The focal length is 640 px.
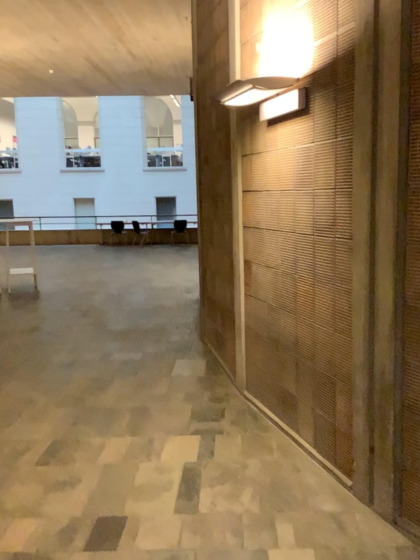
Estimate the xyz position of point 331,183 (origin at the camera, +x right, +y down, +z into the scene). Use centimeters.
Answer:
(62, -50, 326)

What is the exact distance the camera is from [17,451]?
12.8 ft

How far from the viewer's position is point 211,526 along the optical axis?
297 cm

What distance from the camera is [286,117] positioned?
3.76 metres

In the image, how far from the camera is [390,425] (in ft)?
9.44

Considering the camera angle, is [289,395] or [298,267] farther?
[289,395]

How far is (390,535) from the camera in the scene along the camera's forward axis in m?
2.82

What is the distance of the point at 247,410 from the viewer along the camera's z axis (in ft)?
15.0

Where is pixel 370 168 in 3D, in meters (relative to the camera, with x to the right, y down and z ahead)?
(0.72, -0.51, 2.86)

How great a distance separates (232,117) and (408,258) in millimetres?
2495

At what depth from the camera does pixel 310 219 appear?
3528mm

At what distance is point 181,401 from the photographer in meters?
4.74

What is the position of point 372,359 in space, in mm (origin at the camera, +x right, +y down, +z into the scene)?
(763, 373, 2946)

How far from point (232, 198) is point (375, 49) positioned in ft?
7.40

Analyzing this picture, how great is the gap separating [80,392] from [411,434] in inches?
115

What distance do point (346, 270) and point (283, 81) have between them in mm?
1100

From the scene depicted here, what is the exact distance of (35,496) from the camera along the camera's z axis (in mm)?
3318

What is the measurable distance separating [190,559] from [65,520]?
707 mm

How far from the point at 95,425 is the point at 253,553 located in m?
1.85
